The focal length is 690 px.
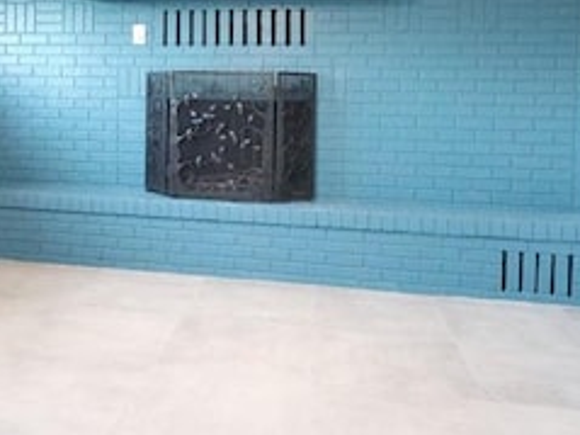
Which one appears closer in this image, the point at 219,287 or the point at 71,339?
the point at 71,339

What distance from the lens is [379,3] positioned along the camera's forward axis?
16.0 feet

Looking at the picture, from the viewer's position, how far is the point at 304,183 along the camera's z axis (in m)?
4.92

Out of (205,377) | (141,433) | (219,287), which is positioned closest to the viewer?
(141,433)

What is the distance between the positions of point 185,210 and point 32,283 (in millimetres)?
1111

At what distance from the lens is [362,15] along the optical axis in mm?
4893

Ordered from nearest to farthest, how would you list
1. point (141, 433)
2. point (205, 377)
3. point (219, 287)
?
point (141, 433)
point (205, 377)
point (219, 287)

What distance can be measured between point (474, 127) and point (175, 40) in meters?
2.14

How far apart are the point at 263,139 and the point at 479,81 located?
1.49 metres

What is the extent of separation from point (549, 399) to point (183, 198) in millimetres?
2468

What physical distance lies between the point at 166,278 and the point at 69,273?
0.66 m

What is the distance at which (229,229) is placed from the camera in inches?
184

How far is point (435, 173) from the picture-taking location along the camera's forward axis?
199 inches

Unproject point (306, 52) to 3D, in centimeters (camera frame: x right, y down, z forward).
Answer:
(10, -118, 493)

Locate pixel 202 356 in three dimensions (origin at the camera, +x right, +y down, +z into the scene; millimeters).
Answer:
(-439, 641, 3389)

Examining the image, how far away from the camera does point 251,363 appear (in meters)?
3.36

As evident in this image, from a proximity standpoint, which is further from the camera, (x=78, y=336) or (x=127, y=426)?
(x=78, y=336)

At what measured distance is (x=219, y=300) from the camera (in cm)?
424

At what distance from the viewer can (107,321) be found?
146 inches

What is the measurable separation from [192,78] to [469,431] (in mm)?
2830

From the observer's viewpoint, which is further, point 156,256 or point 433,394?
point 156,256

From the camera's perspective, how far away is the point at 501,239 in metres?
4.59

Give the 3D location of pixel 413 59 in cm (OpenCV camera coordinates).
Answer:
(82, -111, 494)
